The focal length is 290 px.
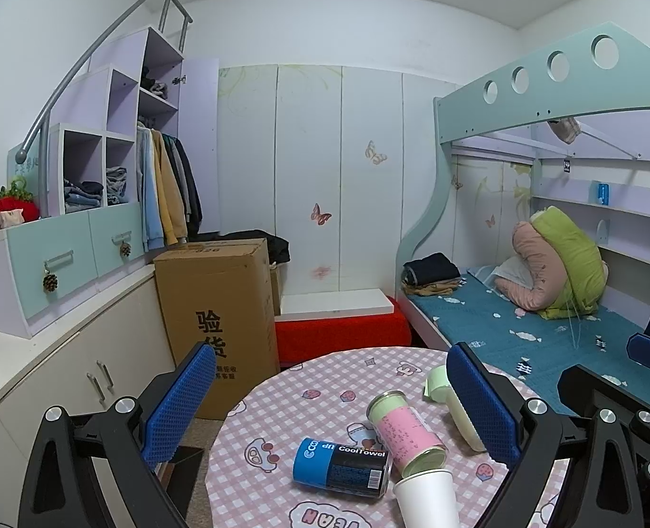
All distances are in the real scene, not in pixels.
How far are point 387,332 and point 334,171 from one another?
1.002m

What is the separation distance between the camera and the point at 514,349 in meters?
1.002

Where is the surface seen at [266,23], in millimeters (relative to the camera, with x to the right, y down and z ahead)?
(-398, -1585, 1405)

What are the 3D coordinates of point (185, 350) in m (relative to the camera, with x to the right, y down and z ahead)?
(-0.616, 0.380, 1.138)

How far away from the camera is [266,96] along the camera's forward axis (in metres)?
1.546

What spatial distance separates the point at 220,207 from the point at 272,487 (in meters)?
1.634

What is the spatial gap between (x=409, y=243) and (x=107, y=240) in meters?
1.678

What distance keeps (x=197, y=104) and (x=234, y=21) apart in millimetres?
686

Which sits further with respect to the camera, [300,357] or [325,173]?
[325,173]

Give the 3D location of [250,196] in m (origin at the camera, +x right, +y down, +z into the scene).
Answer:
(-0.451, -0.410, 1.695)

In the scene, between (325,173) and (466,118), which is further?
(325,173)

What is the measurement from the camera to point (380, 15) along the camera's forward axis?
1456mm

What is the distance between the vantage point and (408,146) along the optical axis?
1706 millimetres

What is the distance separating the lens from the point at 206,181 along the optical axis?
5.162 ft

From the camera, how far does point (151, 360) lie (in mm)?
961

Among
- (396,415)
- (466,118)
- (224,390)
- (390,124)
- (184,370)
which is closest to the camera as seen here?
(184,370)

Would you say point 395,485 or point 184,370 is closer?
point 184,370

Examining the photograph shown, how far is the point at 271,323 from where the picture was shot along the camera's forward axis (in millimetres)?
1332

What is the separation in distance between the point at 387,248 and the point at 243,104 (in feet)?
4.258

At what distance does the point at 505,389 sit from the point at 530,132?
98.11 inches

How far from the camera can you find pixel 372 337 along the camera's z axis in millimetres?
1571

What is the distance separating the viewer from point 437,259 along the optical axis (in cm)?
170.8

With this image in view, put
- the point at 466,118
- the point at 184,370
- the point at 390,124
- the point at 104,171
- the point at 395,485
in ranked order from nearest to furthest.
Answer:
1. the point at 184,370
2. the point at 395,485
3. the point at 104,171
4. the point at 466,118
5. the point at 390,124
